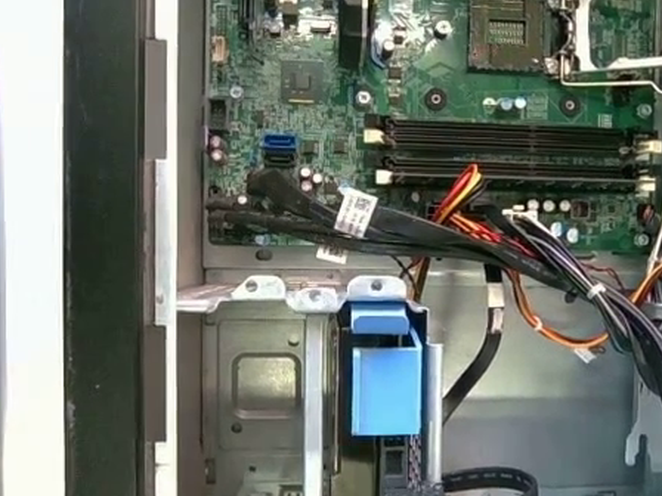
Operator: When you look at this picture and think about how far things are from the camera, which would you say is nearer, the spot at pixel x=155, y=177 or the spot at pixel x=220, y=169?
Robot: the spot at pixel x=155, y=177
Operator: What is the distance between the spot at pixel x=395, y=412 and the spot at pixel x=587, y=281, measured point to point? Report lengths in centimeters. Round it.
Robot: about 13 cm
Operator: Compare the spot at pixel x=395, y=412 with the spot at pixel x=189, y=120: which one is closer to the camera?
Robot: the spot at pixel x=395, y=412
